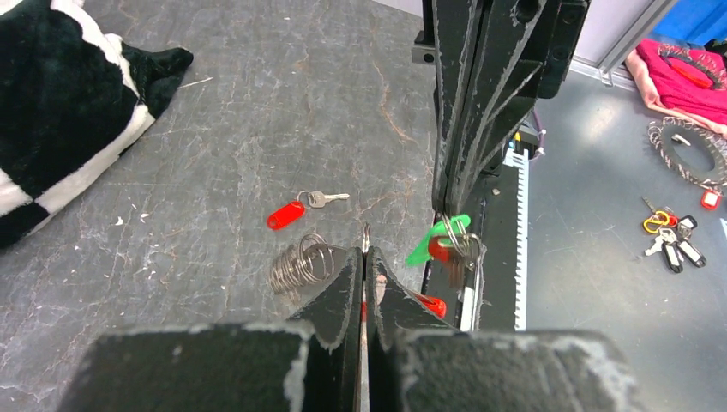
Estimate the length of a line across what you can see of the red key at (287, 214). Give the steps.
Real span ≈ 4.9 cm
Endpoints: (268, 226), (303, 205)
Span in pixels = √((303 - 268)² + (226 - 205)²) = 41 px
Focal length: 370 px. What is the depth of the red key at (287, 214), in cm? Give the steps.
Distance from the camera = focal length · real span / span in pixels = 370 · 4.9 / 41 = 44.2 cm
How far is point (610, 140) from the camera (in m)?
0.654
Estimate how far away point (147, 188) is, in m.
0.437
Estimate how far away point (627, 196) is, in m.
0.585
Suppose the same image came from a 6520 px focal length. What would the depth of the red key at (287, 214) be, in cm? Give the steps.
Distance from the camera = focal length · real span / span in pixels = 6520 · 4.9 / 41 = 779.2 cm
